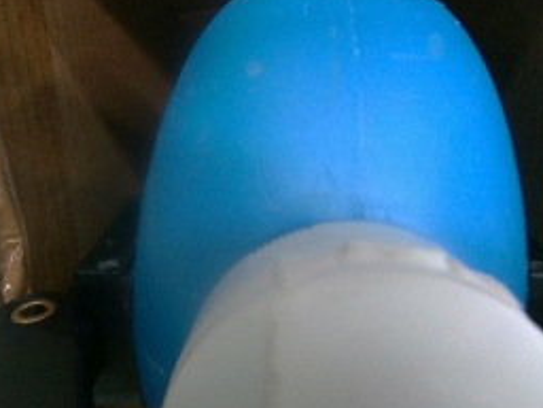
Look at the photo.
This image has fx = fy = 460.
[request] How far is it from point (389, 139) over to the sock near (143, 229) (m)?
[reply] can't see any sock
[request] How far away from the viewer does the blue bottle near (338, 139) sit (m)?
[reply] 0.073
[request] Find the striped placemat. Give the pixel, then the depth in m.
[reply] not in frame
